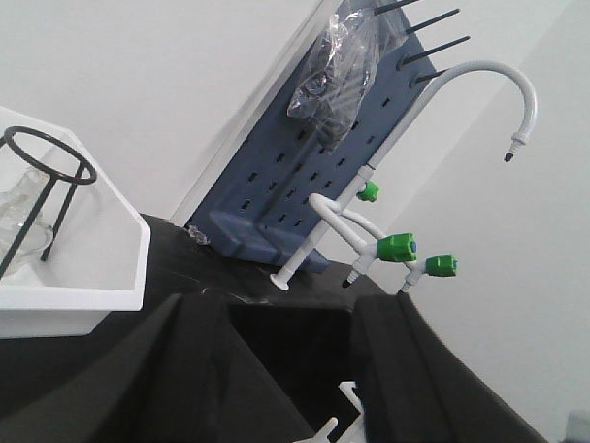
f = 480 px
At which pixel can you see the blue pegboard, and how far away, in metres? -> (x=280, y=187), 0.93m
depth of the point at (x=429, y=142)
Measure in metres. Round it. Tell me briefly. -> About 1.36m from the camera.
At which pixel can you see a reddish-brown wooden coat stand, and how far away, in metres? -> No reddish-brown wooden coat stand in view, so I can't say.
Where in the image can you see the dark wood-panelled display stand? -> I'd need a view that shows the dark wood-panelled display stand, and this one doesn't.
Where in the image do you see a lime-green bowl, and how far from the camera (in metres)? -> I don't see a lime-green bowl.
